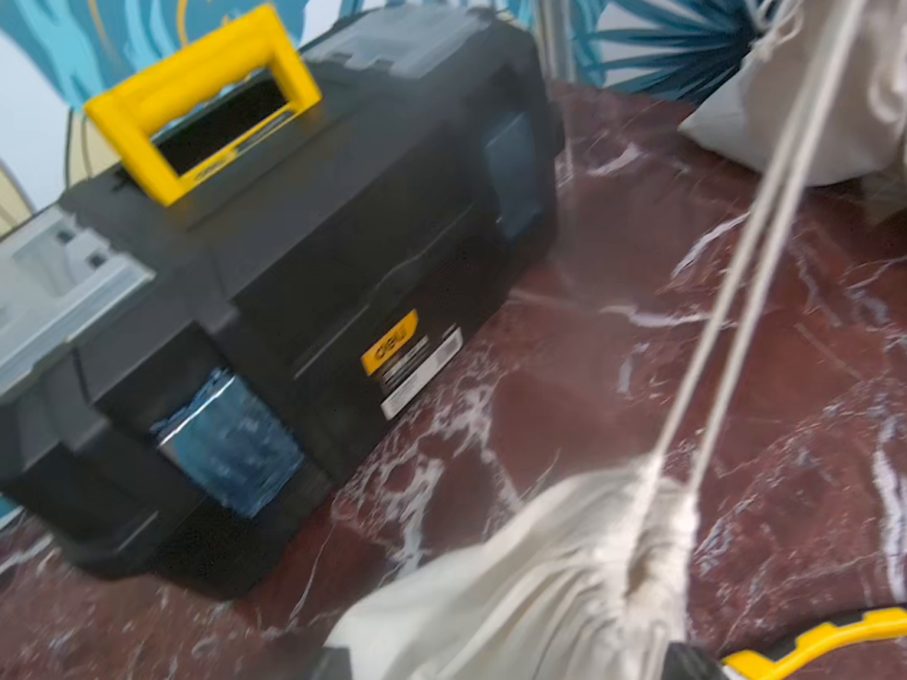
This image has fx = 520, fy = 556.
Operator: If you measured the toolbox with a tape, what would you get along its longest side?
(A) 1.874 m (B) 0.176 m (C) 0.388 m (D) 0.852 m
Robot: C
